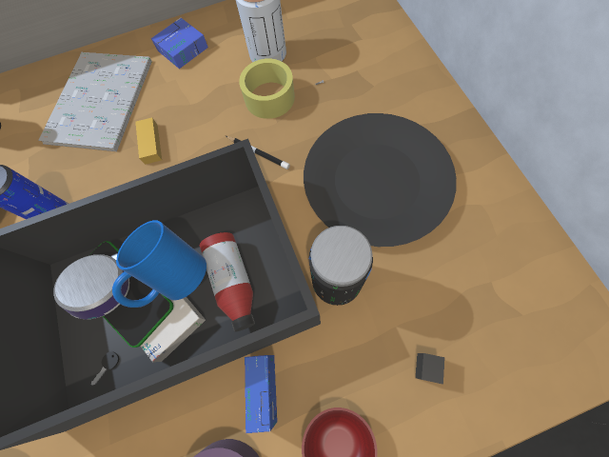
Camera distance of the mug at (161,267), in centimeters? Round it. Answer in JSON.
=> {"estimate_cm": 42}
Estimate the camera's range to the pencil at (264,154). In centimeters, please. Round it. Answer in JSON.
=> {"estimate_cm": 60}
Tell me how much more distant the block at (148,141) is than the spot at pixel (285,439). In centimeters, please. Round it. Answer in JSON.
=> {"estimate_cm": 15}
The can at (88,287) from the pencil at (264,154), distance, in centimeters? Round it. Answer in JSON.
=> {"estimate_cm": 33}
Is the spot at pixel (31,444) nearer than 90 cm to the camera or not? Answer in JSON.
=> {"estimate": true}
How much distance separates the camera from the can at (88,287), in centimeters? Round it. Answer in JSON.
=> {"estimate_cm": 45}
What's the camera depth reading for the spot at pixel (18,419), in centimeters? Round it. Answer in JSON.
=> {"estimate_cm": 40}
